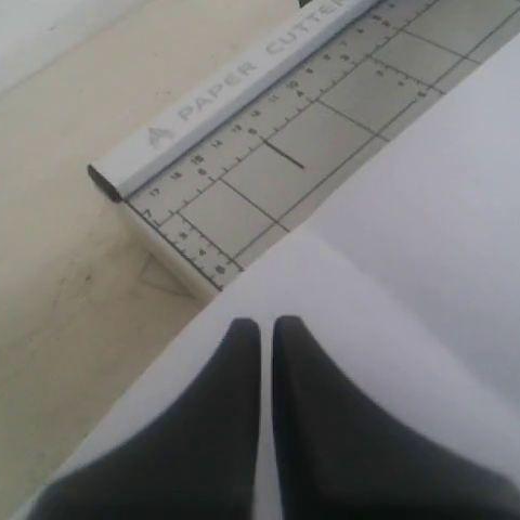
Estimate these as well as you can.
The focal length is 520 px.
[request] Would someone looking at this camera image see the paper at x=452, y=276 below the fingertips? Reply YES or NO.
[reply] NO.
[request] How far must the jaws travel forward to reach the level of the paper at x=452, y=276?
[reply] 35 mm.
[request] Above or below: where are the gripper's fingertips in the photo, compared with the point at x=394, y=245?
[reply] Below.
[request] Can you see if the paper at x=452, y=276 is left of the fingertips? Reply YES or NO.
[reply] NO.
